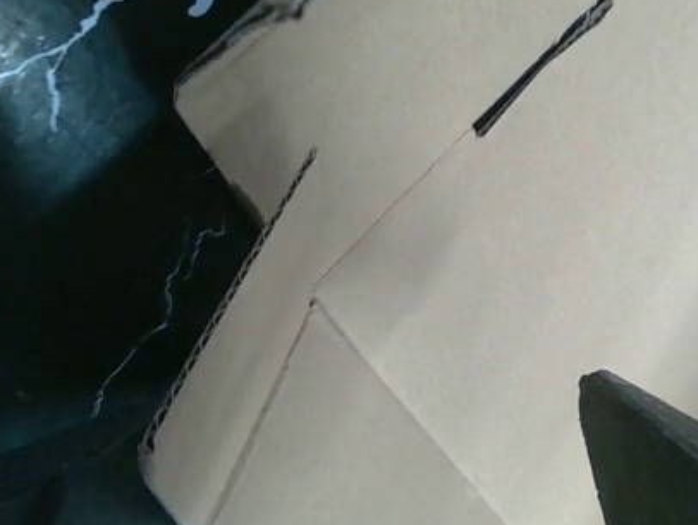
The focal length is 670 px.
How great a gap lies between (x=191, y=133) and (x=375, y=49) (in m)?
0.04

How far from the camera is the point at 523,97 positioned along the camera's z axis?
0.587 feet

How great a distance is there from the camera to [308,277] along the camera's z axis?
0.510 ft

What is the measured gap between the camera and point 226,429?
0.15 metres

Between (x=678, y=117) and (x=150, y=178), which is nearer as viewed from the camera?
(x=150, y=178)

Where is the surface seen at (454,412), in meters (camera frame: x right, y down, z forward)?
(0.034, 0.048, 0.210)

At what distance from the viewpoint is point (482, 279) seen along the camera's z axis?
19.5 centimetres

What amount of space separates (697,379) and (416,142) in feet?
0.78

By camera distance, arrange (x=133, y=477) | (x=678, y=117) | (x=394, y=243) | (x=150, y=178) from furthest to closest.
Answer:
(x=678, y=117) > (x=394, y=243) > (x=150, y=178) > (x=133, y=477)

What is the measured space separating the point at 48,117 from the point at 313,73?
5.0cm

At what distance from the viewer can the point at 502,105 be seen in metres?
0.17

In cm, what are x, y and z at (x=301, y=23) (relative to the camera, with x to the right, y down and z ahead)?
(-0.9, -4.6, 13.3)

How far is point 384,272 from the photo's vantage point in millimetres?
172

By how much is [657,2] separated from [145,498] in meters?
0.19

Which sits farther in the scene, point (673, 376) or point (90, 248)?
point (673, 376)

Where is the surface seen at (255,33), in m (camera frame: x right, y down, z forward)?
(-0.017, -0.042, 0.128)

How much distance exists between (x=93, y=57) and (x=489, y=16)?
92mm

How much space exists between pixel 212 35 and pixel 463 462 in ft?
0.52

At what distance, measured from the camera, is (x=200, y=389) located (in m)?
0.14

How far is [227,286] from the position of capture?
14.7cm

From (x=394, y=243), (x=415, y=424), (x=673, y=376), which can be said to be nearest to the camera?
(x=394, y=243)

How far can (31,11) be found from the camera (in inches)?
4.35

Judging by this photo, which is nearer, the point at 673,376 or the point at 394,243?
the point at 394,243
